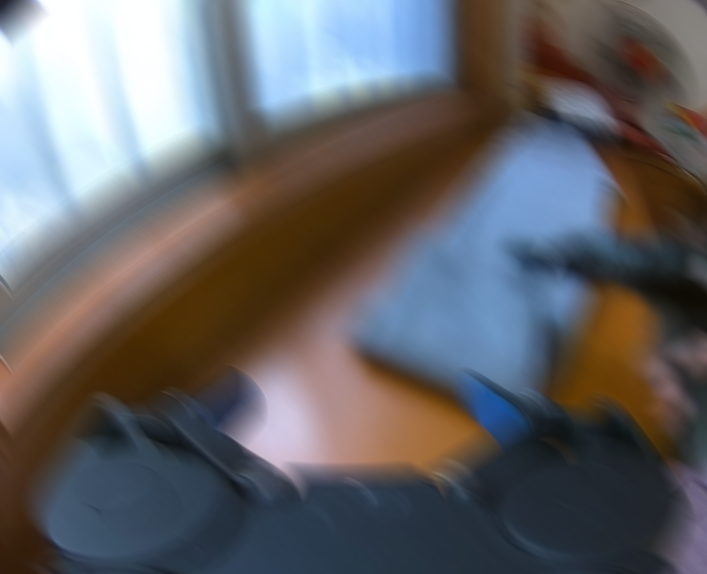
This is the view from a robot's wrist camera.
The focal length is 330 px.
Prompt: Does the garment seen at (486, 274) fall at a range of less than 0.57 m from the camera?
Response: yes

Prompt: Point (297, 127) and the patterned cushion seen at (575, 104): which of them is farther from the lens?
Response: patterned cushion seen at (575, 104)

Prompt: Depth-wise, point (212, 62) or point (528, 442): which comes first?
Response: point (528, 442)

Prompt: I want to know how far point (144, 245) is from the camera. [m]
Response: 0.262

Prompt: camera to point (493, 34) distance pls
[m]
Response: 0.599

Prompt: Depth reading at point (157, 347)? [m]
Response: 0.239

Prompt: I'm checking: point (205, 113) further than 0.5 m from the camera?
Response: no

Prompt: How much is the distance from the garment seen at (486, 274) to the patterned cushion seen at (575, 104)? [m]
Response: 0.912

